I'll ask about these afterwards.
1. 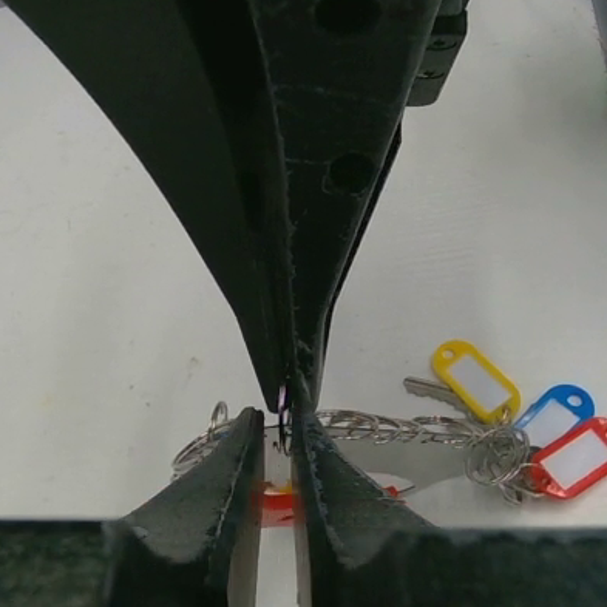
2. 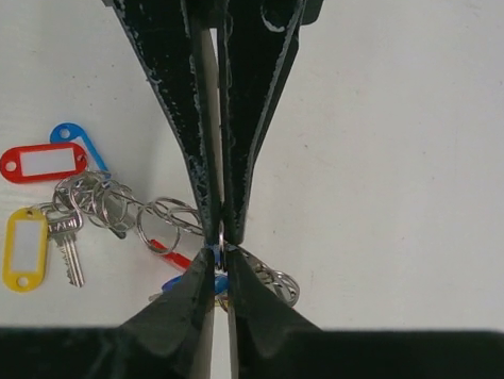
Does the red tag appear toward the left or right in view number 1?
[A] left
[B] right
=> B
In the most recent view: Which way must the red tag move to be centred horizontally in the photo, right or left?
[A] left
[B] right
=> B
